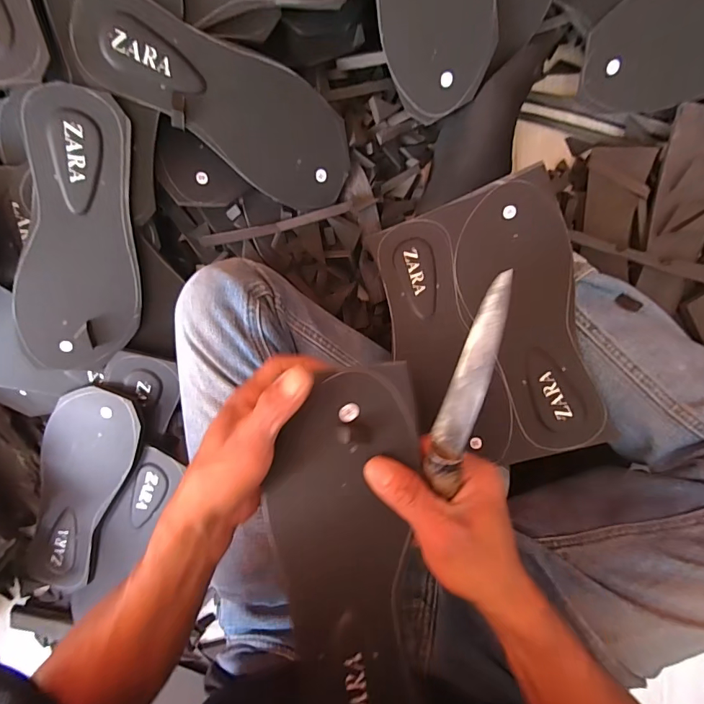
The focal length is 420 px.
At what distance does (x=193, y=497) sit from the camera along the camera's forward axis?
0.790 ft

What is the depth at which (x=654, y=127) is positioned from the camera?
462 millimetres

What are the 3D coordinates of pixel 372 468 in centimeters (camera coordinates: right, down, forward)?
(1.2, 7.3, 25.7)

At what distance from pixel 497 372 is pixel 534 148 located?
0.26m

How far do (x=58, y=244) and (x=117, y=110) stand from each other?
0.416 feet

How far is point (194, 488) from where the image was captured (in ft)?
0.79

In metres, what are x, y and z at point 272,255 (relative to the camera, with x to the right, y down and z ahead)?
(-0.085, -0.102, 0.445)

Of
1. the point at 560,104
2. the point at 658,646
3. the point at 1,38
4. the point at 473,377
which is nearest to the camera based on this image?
the point at 473,377

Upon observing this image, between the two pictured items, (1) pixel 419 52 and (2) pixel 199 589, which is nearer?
(2) pixel 199 589

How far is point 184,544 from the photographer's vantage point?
0.25m

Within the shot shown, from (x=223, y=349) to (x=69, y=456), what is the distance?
0.25 meters

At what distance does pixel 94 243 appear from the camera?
1.244 feet

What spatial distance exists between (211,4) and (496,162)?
0.951 feet

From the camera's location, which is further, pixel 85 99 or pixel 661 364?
pixel 661 364

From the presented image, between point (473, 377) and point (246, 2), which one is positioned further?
point (246, 2)

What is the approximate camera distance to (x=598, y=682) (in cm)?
24.6

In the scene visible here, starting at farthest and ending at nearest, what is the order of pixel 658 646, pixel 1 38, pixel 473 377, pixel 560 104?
pixel 560 104 > pixel 658 646 > pixel 1 38 > pixel 473 377

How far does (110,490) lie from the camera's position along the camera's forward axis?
439 mm

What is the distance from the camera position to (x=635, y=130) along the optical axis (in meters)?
0.47

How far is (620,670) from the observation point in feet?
1.13

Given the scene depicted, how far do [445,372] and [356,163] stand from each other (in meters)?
0.23

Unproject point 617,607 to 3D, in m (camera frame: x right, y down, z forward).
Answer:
(0.214, 0.208, 0.339)

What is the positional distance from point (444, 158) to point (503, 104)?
68 millimetres
